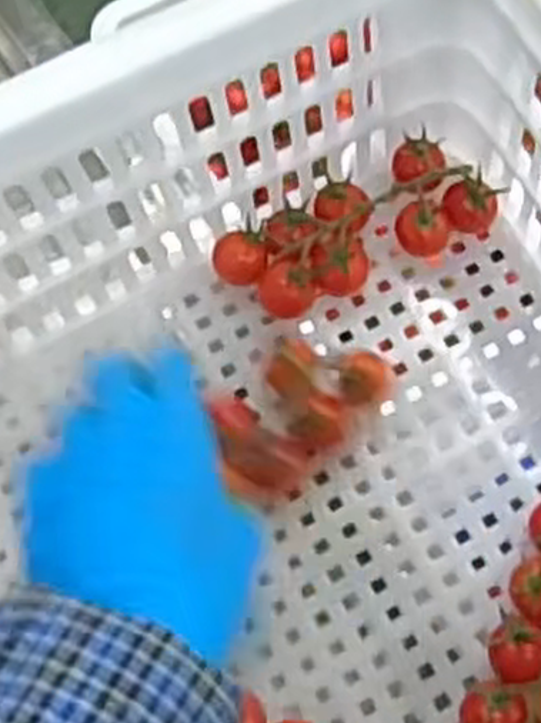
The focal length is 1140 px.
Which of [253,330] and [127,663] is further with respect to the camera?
[253,330]

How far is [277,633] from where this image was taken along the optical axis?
0.477 metres

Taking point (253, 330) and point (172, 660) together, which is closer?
point (172, 660)

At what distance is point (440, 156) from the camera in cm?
50.7

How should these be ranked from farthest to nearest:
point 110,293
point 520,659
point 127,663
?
1. point 110,293
2. point 520,659
3. point 127,663

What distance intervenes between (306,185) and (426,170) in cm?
5.5

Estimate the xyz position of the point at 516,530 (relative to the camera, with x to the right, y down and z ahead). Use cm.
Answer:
(10.2, 6.9, 47.5)

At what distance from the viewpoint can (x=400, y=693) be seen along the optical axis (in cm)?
46.6

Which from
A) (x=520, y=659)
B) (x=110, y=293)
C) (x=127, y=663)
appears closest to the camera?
(x=127, y=663)

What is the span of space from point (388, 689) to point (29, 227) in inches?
9.03

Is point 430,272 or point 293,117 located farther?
point 430,272

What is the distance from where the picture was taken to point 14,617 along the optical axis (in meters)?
0.347

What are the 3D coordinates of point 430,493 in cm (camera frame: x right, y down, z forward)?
(6.8, 5.5, 48.6)

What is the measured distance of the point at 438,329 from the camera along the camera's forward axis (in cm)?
51.0

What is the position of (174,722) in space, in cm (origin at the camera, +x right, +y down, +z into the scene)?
(-2.6, 9.9, 33.3)

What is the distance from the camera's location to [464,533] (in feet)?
1.571

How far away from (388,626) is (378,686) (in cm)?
2.3

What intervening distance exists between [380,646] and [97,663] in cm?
16.9

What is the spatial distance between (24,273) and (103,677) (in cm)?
19.7

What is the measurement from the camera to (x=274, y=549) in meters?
0.487

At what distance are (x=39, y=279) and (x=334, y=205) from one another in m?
0.132

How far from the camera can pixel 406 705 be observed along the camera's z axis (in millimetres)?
465

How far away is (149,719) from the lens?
329mm
